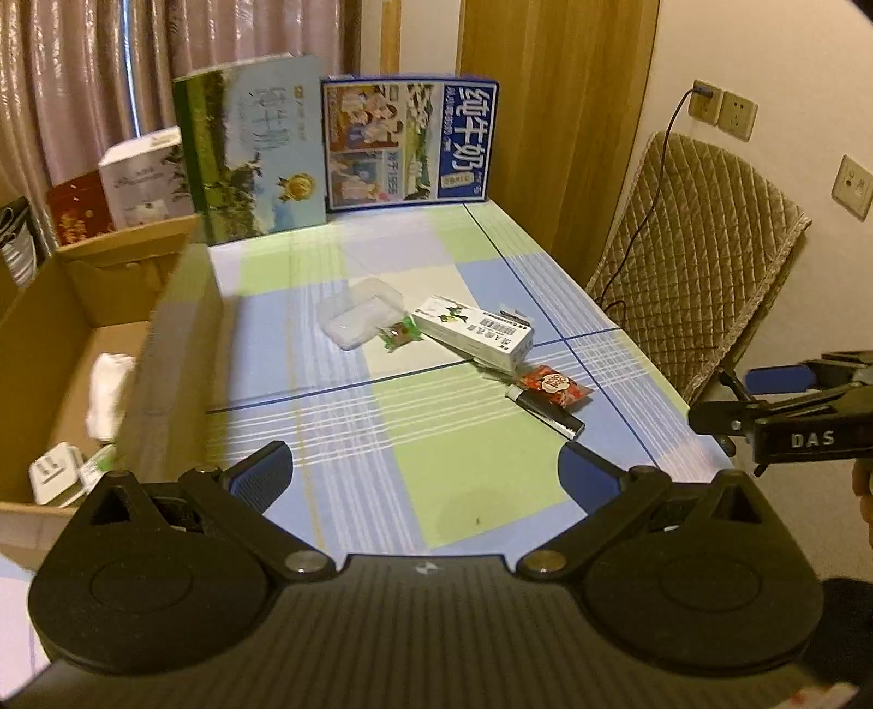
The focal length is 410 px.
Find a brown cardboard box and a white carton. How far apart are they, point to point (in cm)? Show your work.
Brown cardboard box: at (137, 291), depth ≈ 39.7 cm
White carton: at (495, 341), depth ≈ 37.0 cm
Offset across the image ≈ 41.9 cm
Depth offset = 39.7 - 37.0 = 2.7 cm
Total distance = √(offset across the image² + depth offset²) = √(41.9² + 2.7²) = 42.0 cm
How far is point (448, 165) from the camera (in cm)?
64.1
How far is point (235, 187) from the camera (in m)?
0.514
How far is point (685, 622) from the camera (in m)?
0.038
